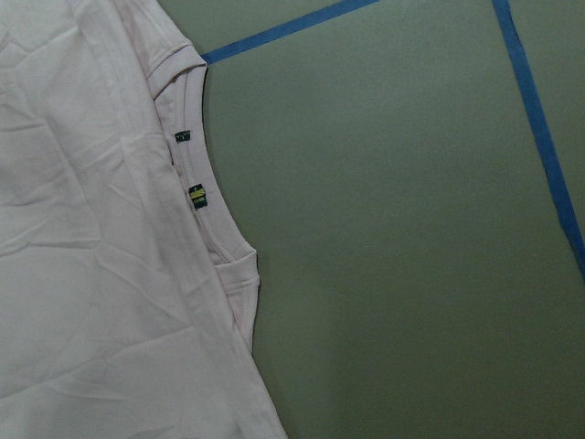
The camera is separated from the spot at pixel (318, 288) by 30.6 centimeters.
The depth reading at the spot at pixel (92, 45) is 35.9 centimeters.
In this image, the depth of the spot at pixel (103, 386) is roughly 34.3 centimeters.
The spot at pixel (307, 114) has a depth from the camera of 31.4 centimeters.
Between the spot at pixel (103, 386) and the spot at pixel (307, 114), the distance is 27.1 centimeters.
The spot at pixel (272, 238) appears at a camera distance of 31.6 centimeters.
